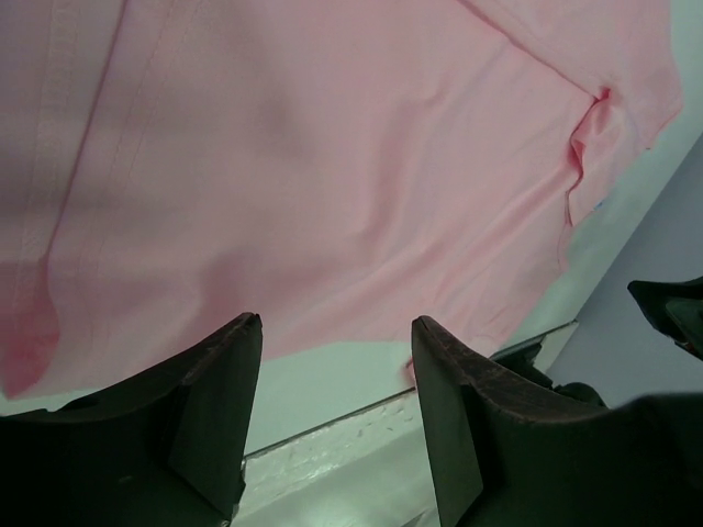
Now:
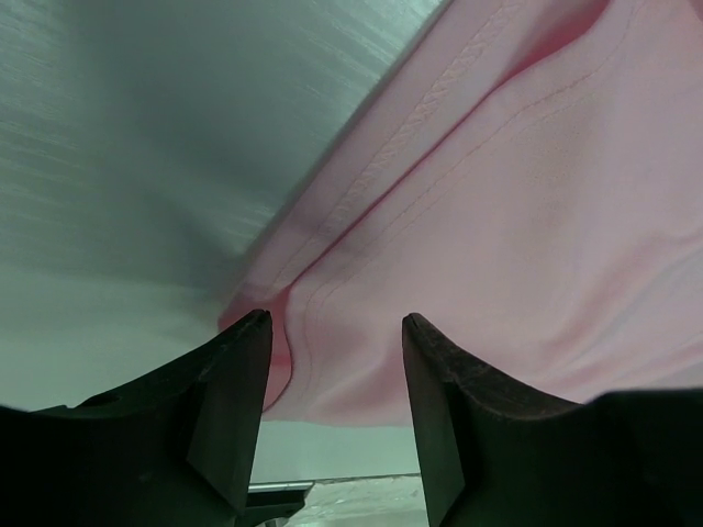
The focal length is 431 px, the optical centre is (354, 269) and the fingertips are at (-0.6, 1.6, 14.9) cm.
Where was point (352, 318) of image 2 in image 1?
[142, 271]
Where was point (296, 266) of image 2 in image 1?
[34, 233]
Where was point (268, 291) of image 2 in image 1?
[18, 266]
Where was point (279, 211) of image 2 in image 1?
out of view
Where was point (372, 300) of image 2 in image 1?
[156, 250]
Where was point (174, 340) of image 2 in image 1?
out of view
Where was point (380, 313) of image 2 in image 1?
[174, 258]
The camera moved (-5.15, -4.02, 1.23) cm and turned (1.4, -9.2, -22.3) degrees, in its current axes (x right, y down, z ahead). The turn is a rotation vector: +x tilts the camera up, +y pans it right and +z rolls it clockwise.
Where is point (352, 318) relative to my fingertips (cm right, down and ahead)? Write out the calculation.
In image 1: (142, 271)
Lens distortion: small
With the camera's turn undone = (142, 271) rotated by (-1.4, 9.2, 22.3) degrees = (233, 218)
Parallax in x = 233 − 352 = -119 px
Pixels from centre = 233 − 354 = -121 px
Depth = (focal length × move right − pixels from centre × move ahead) ÷ parallax = (431 × (-5.15) − (-121) × 1.23) ÷ (-119) = (-2219.65 − (-148.83)) ÷ (-119) = -2070.82 ÷ (-119) = 17.4 cm
Right of the camera = (x − centre x) × depth ÷ focal length = (352 − 354) × 17.4 ÷ 431 = -0.1 cm
Down from the camera = (y − centre y) × depth ÷ focal length = (318 − 269) × 17.4 ÷ 431 = 2.0 cm
Offset = (right, down, depth) − fingertips = (-0.1, 2.0, 17.4) − (-0.6, 1.6, 14.9) = (0.5, 0.4, 2.5) cm
Would closing now pinch that exact spot? no
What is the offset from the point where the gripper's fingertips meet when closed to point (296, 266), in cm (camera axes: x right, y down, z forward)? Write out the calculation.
In image 1: (34, 233)
Lens distortion: small
With the camera's turn undone = (34, 233) rotated by (-1.4, 9.2, 22.3) degrees = (161, 151)
Parallax in x = 161 − 296 = -135 px
Pixels from centre = 161 − 354 = -193 px
Depth = (focal length × move right − pixels from centre × move ahead) ÷ parallax = (431 × (-5.15) − (-193) × 1.23) ÷ (-135) = (-2219.65 − (-237.39)) ÷ (-135) = -1982.26 ÷ (-135) = 14.7 cm
Right of the camera = (x − centre x) × depth ÷ focal length = (296 − 354) × 14.7 ÷ 431 = -2.0 cm
Down from the camera = (y − centre y) × depth ÷ focal length = (266 − 269) × 14.7 ÷ 431 = -0.1 cm
Offset = (right, down, depth) − fingertips = (-2.0, -0.1, 14.7) − (-0.6, 1.6, 14.9) = (-1.4, -1.7, -0.2) cm
Would closing now pinch that exact spot? maybe
